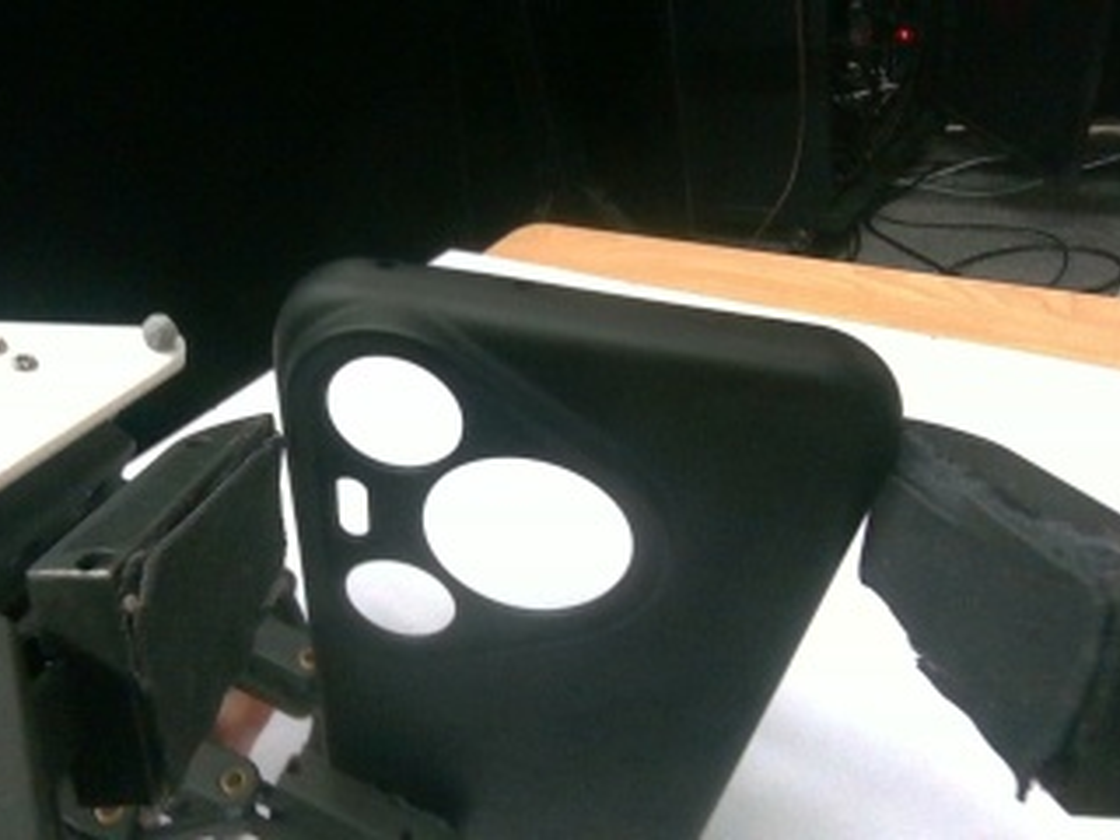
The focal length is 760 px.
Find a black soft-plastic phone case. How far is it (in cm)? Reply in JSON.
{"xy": [659, 376], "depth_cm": 7.8}
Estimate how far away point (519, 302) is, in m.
0.080
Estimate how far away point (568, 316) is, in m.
0.079
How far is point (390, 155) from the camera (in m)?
1.329
